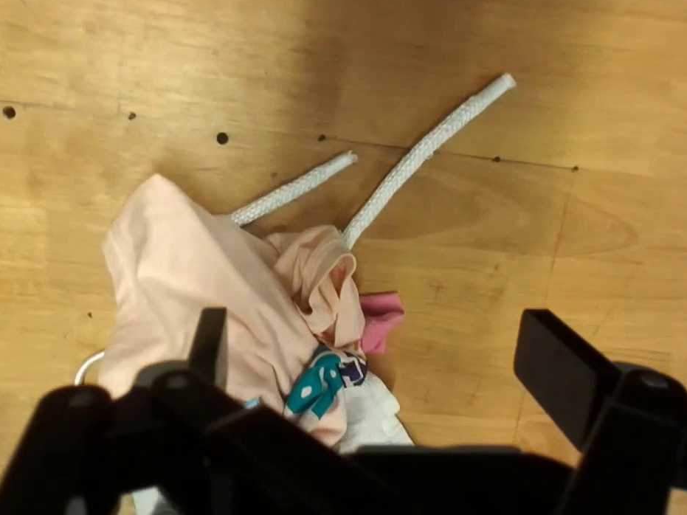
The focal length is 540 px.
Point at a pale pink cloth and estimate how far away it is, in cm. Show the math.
Location: (190, 263)
Opposite edges: (114, 283), (359, 305)
Size in the image = sqrt((359 - 114)^2 + (305 - 283)^2) = 246 px
True size: about 17.9 cm
Distance from the camera = focal length * true size / size in the image = 540 * 17.9 / 246 = 39.3 cm
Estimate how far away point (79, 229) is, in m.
0.43
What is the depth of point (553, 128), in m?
0.44
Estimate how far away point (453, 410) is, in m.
0.48
